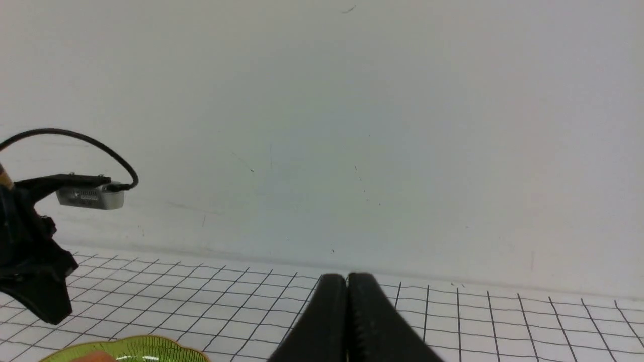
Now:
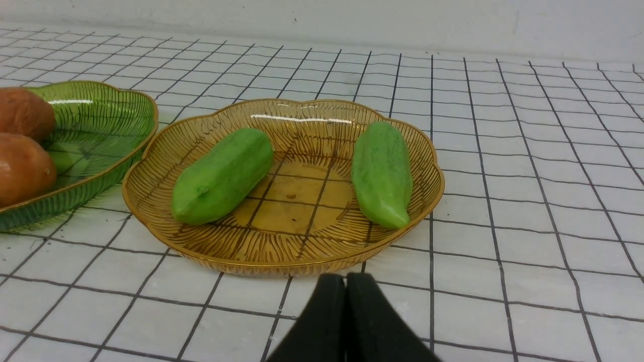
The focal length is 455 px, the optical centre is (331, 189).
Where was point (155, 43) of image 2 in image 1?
[211, 273]
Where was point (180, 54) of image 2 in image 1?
[232, 286]
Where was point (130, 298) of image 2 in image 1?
out of view
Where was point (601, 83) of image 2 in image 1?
[620, 325]
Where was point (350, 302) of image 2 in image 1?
on the gripper
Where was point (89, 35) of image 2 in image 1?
[155, 264]
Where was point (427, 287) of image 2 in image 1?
out of view
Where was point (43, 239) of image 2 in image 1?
out of view
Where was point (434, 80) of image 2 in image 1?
[461, 318]
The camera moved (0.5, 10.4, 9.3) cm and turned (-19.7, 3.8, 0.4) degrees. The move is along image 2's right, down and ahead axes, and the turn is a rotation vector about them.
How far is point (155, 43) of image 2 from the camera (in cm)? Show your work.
In image 1: (211, 273)
Lens distortion: small
With the camera's turn undone = (211, 273) rotated by (19.7, -3.8, -0.4) degrees = (178, 116)
Shift in y = 116 - 43 = 73 px
Pixels from centre = 116 - 189 = -73 px
Depth = (focal length × move down - pixels from centre × move ahead) / shift = (455 × 10.4 - (-73) × 9.3) / 73 = (4732 - (-678.9)) / 73 = 5410.9 / 73 = 74.1 cm
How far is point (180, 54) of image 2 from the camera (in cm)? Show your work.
In image 1: (232, 286)
Lens distortion: small
With the camera's turn undone = (232, 286) rotated by (19.7, -3.8, -0.4) degrees = (201, 129)
Shift in y = 129 - 54 = 75 px
Pixels from centre = 129 - 189 = -60 px
Depth = (focal length × move down - pixels from centre × move ahead) / shift = (455 × 10.4 - (-60) × 9.3) / 75 = (4732 - (-558)) / 75 = 5290 / 75 = 70.5 cm
